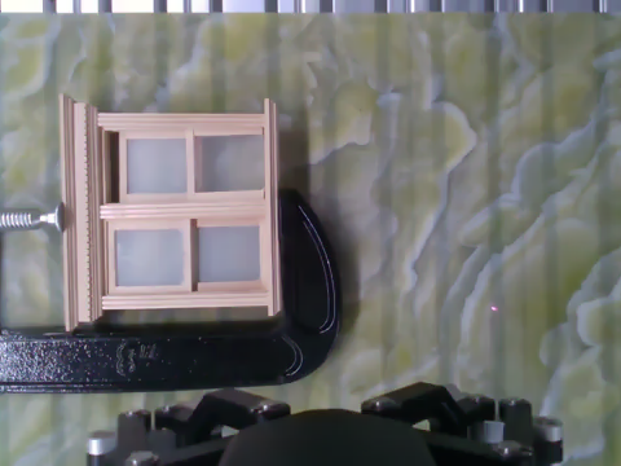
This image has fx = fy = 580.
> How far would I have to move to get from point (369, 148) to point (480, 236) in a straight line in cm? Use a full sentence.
The vector from point (369, 148) to point (480, 236) has a length of 10.0 cm.
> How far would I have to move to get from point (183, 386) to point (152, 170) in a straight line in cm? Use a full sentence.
The vector from point (183, 386) to point (152, 170) has a length of 15.0 cm.
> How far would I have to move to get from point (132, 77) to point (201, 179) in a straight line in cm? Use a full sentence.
The vector from point (132, 77) to point (201, 179) has a length of 8.6 cm.
